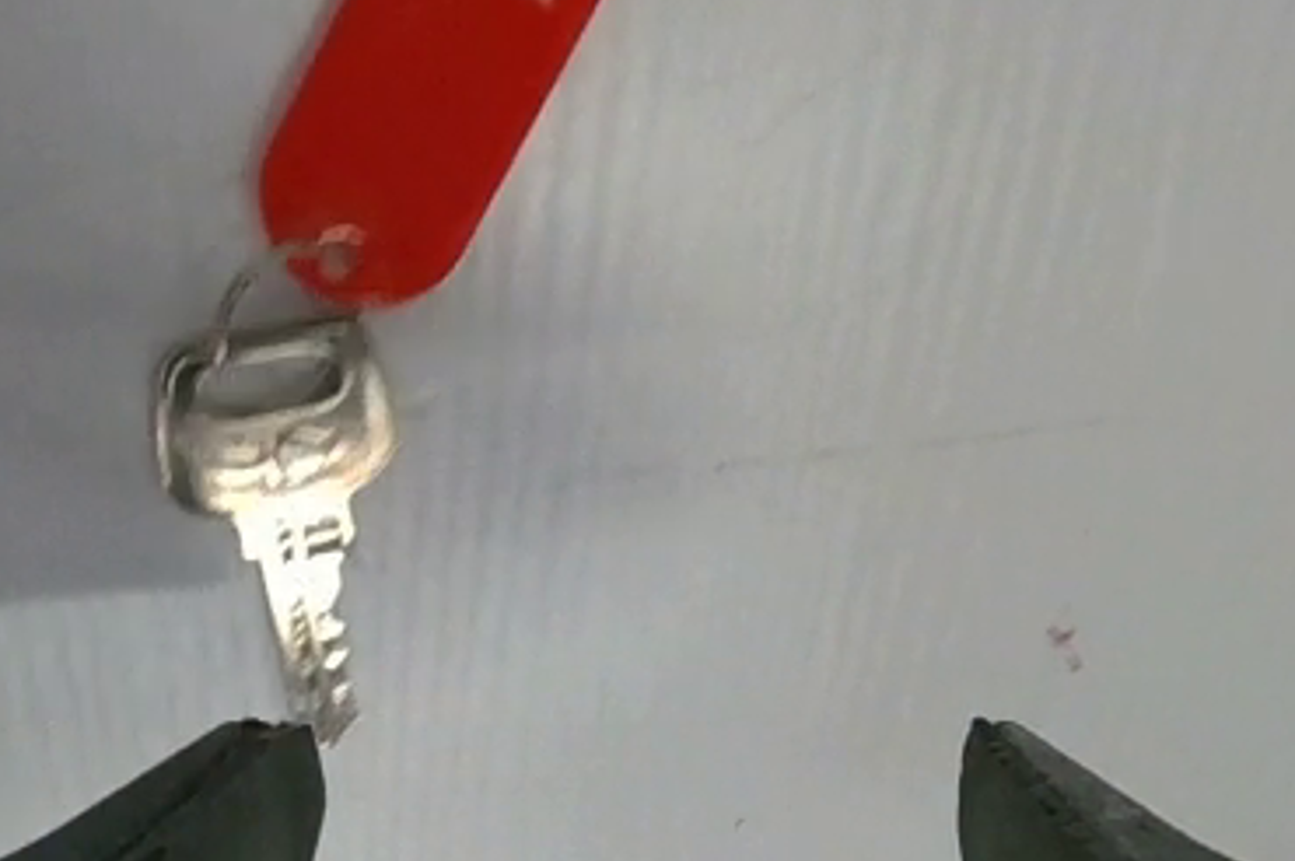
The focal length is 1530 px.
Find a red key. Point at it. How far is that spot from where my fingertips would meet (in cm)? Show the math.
Where the fingertips would meet: pixel (627, 753), depth ≈ 14.9 cm
Red key: pixel (453, 29), depth ≈ 15.3 cm
Forward = object depth - fingertip depth = 15.3 - 14.9 = 0.4 cm
Right of the fingertips ≈ -1.8 cm
Down from the fingertips ≈ -7.2 cm
Distance = √(forward² + right² + down²) = √(0.4² + (-1.8)² + (-7.2)²) = 7.4 cm
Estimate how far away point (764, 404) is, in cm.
19.2
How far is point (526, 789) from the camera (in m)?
0.203
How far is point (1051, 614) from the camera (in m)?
0.232
